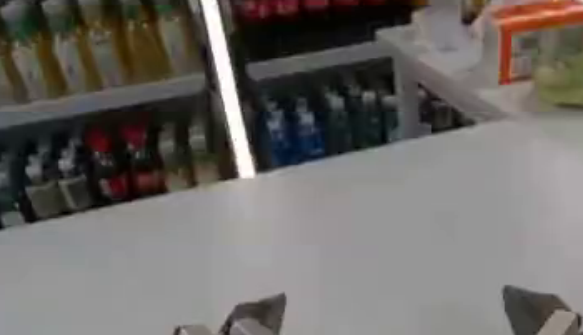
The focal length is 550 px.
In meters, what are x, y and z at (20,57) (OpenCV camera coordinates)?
(-0.547, -0.224, 1.243)

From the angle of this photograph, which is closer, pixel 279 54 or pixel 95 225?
pixel 95 225

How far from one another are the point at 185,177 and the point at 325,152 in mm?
341

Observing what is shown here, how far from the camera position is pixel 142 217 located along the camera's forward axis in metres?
0.553

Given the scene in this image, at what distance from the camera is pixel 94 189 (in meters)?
1.364

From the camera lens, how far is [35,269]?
50.3 centimetres

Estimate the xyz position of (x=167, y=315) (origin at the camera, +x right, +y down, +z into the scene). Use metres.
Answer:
(-0.087, 0.107, 0.411)

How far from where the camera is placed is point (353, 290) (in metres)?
0.398

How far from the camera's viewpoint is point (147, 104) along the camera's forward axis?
148.0 centimetres

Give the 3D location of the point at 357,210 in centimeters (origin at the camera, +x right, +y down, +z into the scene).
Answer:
(6.1, 4.0, 50.1)

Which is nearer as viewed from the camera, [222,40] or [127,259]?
[127,259]

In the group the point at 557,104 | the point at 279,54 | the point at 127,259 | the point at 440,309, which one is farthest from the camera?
the point at 279,54

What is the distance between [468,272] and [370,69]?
1202 mm

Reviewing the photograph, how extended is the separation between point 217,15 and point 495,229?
2.769 feet

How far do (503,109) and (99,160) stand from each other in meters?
0.958

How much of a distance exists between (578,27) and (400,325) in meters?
0.582

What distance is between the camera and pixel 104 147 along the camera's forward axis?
133.6 cm

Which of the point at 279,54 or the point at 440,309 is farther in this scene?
the point at 279,54

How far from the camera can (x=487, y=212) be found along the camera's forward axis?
46.0 cm

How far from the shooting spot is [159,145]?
1.361 meters

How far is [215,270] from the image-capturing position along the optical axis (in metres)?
0.451

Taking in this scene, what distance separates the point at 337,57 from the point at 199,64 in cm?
31.2

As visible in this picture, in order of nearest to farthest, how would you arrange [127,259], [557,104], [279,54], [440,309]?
[440,309], [127,259], [557,104], [279,54]
